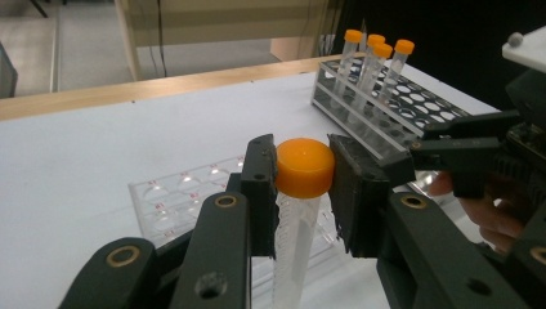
**Question:** Straight-line distance, the point at (183, 126) to the point at (254, 116), in cm? No need to be exact.
**Answer:** 10 centimetres

**Question:** Which has the lower depth value, the point at (437, 89) or the point at (254, 116)?
**Answer:** the point at (254, 116)

**Question:** Check the photo: how much farther is the point at (300, 67) than the point at (183, 126), in cm? No need to be exact.
**Answer:** 25 centimetres

**Question:** How far back from the point at (224, 133) is the point at (304, 50) along the optical axis, in cm? No need to be exact.
**Answer:** 150 centimetres

**Question:** Say how far the point at (300, 67) is from the point at (224, 133). (in cm) No need to be exact.
**Answer:** 33 centimetres

**Question:** Along the viewing direction, how far away is the point at (225, 62), in cm? No need to be exact.
**Answer:** 222 centimetres

